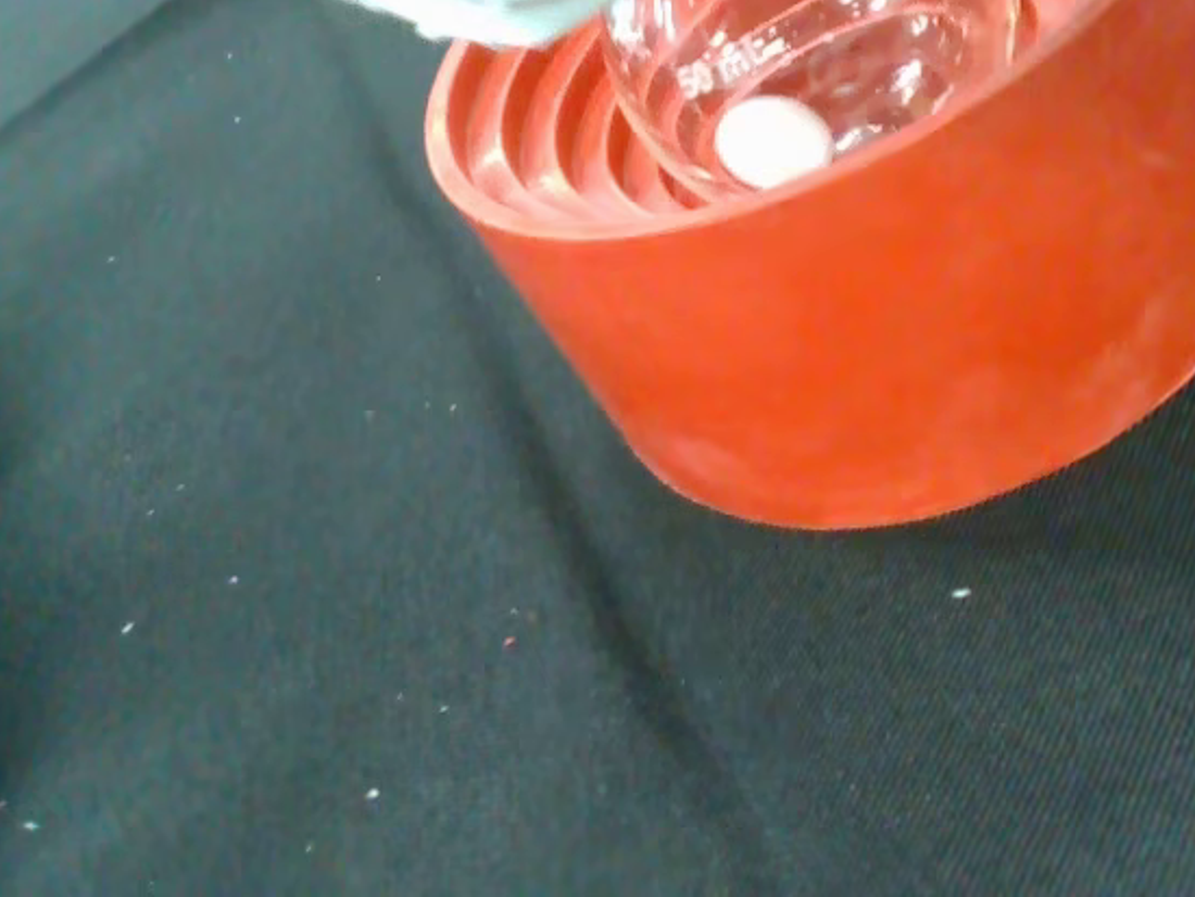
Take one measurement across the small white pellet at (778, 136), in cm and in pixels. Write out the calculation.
True span ≈ 1.3 cm
Opposite edges: (719, 159), (823, 120)
Span in pixels = √((823 − 719)² + (159 − 120)²) = 111 px
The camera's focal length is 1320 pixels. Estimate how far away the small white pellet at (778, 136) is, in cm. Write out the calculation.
Distance from the camera = focal length × true span / span in pixels = 1320 × 1.3 / 111 = 15.5 cm
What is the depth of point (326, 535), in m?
0.196
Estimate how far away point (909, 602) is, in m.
0.145
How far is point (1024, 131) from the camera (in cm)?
12.0
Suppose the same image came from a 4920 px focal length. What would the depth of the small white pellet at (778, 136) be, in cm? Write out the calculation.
Distance from the camera = focal length × true span / span in pixels = 4920 × 1.3 / 111 = 57.6 cm
